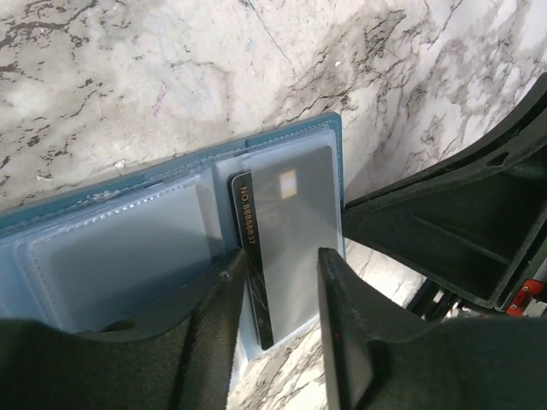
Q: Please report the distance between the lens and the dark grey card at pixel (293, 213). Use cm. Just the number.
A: 16.9
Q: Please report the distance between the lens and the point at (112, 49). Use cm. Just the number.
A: 11.1
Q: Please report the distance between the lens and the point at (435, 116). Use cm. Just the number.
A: 25.1
